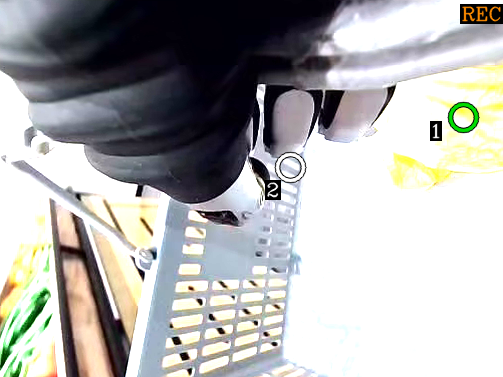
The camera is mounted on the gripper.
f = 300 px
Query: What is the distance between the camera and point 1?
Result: Approx. 22.4 centimetres
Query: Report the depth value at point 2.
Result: Approx. 34.0 centimetres
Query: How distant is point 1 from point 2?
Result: Approx. 15.9 centimetres
